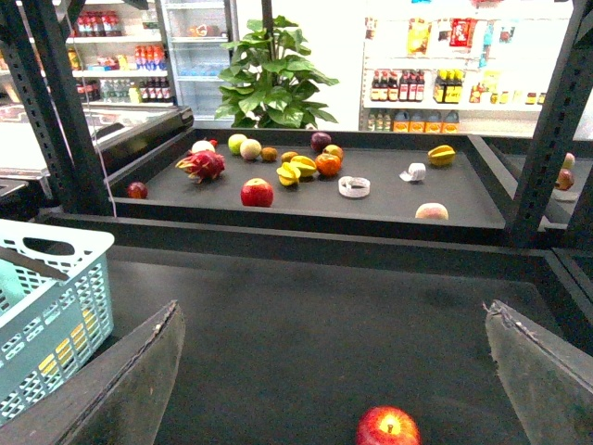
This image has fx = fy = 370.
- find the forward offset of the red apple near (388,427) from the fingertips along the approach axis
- Approx. 19.4 centimetres.
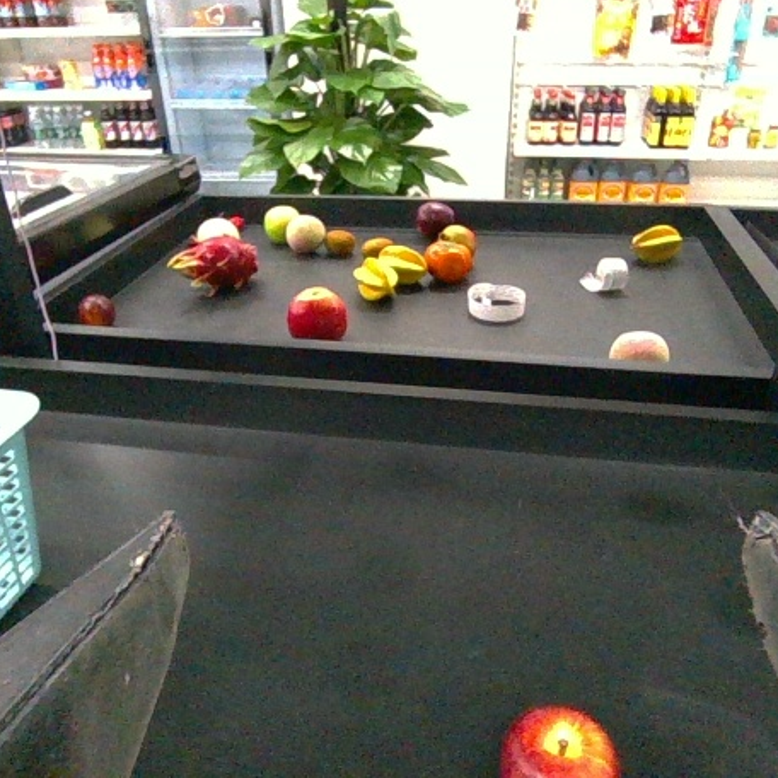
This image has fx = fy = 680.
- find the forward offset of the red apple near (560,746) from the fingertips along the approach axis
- Approx. 19.3 centimetres.
